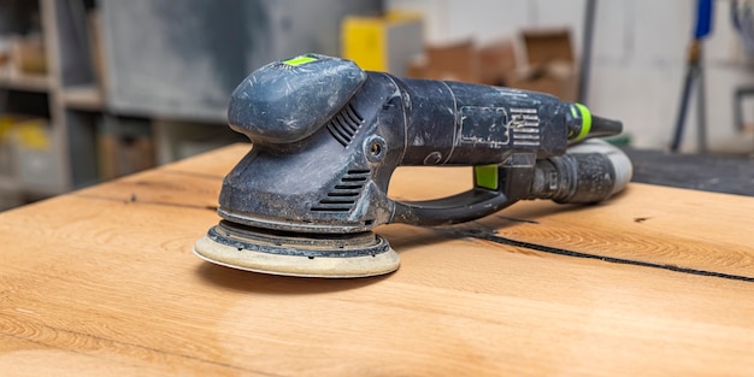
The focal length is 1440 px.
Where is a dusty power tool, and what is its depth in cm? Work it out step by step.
Position in the image: (360, 152)
Edges: (223, 184), (620, 130)
Size in pixels = √((620 - 223)² + (184 - 130)²) = 401 px
Actual size ≈ 30.9 cm
Distance = focal length · actual size / size in pixels = 1440 · 30.9 / 401 = 111.0 cm
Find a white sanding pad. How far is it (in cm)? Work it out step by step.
Position in the image: (295, 263)
Edges: (194, 253), (396, 267)
Size in pixels = √((396 - 194)² + (267 - 253)²) = 202 px
Actual size ≈ 15.3 cm
Distance = focal length · actual size / size in pixels = 1440 · 15.3 / 202 = 109.1 cm
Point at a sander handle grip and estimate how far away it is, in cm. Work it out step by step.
Position in the image: (451, 208)
Edges: (393, 217), (514, 200)
Size in pixels = √((514 - 393)² + (217 - 200)²) = 122 px
Actual size ≈ 10.3 cm
Distance = focal length · actual size / size in pixels = 1440 · 10.3 / 122 = 121.6 cm
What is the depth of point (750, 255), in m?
1.16
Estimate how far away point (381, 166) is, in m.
1.12
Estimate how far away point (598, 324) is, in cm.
102.2
